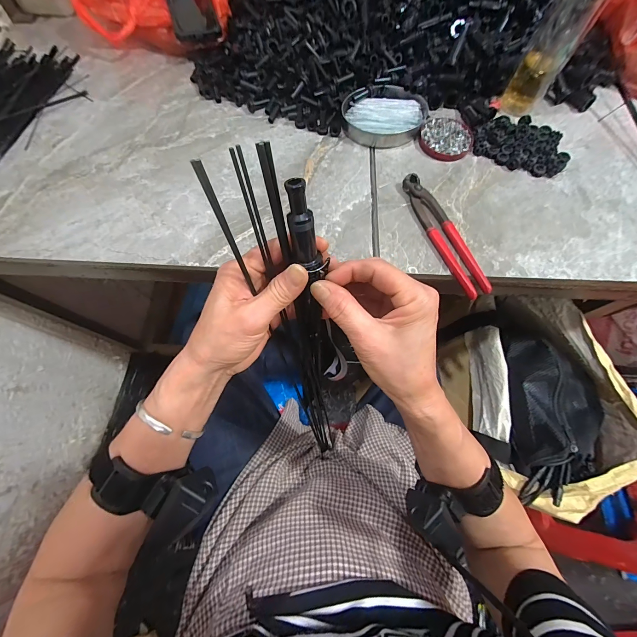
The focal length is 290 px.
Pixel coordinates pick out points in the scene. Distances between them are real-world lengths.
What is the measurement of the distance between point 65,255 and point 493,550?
0.592 m

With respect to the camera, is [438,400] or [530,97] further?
[530,97]

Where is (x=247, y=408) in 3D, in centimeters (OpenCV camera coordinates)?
(-12.0, 15.4, 49.7)

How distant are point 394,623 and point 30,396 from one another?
77.9 centimetres

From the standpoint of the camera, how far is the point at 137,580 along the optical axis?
0.797m

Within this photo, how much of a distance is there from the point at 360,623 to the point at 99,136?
27.87 inches

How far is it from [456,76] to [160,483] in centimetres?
68.5

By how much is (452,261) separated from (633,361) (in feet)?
4.202

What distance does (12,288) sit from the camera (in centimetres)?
57.7

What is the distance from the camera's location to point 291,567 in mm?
315

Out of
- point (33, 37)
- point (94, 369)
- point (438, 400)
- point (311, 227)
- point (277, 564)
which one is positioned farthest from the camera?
point (94, 369)

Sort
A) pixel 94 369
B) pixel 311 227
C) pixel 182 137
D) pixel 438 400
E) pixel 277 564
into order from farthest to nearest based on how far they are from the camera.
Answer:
pixel 94 369, pixel 182 137, pixel 277 564, pixel 438 400, pixel 311 227

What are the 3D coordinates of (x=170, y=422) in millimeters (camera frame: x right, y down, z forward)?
(-120, 84, 238)

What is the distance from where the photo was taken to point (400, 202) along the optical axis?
1.399 ft

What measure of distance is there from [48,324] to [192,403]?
2.145ft

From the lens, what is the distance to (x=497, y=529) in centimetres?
26.7

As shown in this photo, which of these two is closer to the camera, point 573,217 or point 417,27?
point 573,217

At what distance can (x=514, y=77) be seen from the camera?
1.550ft

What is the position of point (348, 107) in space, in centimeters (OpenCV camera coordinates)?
(4.9, -34.5, 47.9)

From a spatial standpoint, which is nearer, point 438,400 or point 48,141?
point 438,400

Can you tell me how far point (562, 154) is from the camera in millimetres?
449

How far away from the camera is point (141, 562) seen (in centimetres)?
81.1

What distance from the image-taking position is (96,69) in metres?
0.514
